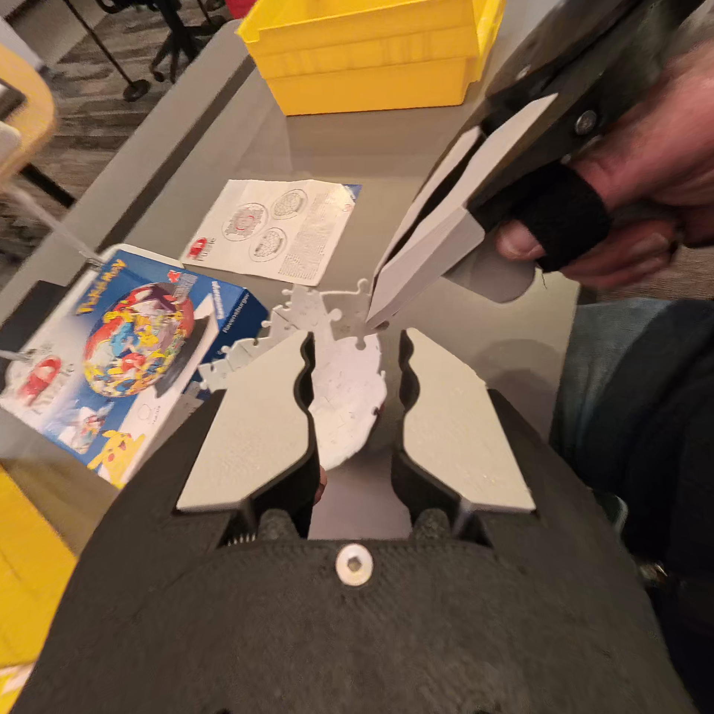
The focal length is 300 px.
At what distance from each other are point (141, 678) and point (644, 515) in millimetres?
262

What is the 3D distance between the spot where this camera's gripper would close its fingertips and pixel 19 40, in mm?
5375

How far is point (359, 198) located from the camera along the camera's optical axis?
355mm

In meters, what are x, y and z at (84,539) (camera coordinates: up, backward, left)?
(-0.166, -0.273, 0.249)

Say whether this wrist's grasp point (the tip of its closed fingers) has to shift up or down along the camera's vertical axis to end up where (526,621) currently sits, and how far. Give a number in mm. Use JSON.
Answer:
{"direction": "down", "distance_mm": 48}

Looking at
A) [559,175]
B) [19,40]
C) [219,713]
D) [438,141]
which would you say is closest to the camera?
[219,713]

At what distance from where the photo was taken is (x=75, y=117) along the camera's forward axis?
8.116 ft

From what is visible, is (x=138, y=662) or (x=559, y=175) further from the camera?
(x=559, y=175)

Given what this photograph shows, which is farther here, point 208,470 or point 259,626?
point 208,470

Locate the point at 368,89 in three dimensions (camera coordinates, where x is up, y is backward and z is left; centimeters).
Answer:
(34.3, -38.4, -1.5)

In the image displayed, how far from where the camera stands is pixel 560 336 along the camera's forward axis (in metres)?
0.241

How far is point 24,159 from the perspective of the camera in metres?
0.261

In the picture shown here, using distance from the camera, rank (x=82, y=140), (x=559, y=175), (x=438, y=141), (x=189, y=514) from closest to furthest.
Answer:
(x=189, y=514)
(x=559, y=175)
(x=438, y=141)
(x=82, y=140)

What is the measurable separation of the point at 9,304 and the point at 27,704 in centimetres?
63.8

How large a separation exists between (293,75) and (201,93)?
28.9 cm

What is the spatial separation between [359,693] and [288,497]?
0.122 feet

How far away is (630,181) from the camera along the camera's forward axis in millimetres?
100

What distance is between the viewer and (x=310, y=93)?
1.353ft

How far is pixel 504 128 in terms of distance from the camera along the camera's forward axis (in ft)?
0.367

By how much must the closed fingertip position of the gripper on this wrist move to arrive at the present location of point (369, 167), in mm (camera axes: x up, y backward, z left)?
(224, -228, -15)

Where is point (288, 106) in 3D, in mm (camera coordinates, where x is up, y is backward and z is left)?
(369, -441, 102)

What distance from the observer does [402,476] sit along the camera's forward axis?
7.2 centimetres

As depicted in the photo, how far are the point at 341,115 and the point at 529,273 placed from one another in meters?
0.432

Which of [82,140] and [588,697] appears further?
[82,140]

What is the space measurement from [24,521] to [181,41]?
289.7 cm

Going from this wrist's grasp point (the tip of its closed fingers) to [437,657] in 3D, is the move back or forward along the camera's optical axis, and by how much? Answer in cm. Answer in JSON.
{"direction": "back", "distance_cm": 10.3}

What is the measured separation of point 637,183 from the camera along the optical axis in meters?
0.101
